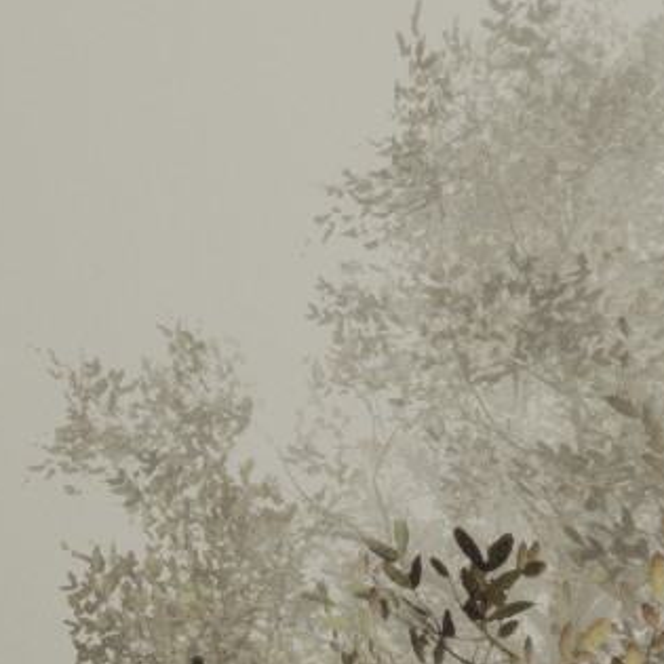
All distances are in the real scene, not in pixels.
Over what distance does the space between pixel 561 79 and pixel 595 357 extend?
3600 millimetres

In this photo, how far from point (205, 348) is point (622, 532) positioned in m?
5.05

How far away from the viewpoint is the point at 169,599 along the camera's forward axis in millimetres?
5892

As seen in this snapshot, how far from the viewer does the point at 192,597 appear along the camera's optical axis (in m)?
5.69

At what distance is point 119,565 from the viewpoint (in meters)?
6.56

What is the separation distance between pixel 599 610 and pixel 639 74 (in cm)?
615

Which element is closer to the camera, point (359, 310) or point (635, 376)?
point (635, 376)

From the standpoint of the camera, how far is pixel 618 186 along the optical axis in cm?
940

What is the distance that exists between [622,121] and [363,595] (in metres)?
5.38

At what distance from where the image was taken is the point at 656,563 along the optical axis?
2.35m

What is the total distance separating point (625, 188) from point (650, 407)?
596 centimetres

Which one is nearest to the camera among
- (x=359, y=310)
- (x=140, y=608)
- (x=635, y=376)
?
(x=140, y=608)

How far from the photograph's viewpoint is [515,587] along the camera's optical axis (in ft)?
29.2

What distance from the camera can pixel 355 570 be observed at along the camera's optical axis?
343 cm

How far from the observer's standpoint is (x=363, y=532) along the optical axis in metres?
8.30

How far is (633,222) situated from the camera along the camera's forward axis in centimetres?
1140

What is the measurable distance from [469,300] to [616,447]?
66.5 inches

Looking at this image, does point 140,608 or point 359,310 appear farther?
point 359,310

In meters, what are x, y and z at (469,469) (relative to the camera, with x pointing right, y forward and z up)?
(1.61, 7.98, -1.68)

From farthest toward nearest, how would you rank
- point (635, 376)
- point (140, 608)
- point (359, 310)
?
1. point (359, 310)
2. point (635, 376)
3. point (140, 608)

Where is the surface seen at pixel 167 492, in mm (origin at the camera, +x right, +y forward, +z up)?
(-1799, 7073, -1779)

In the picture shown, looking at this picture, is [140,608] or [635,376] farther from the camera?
[635,376]

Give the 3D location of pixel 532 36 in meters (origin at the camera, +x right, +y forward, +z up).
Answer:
(1.85, 6.88, 2.70)
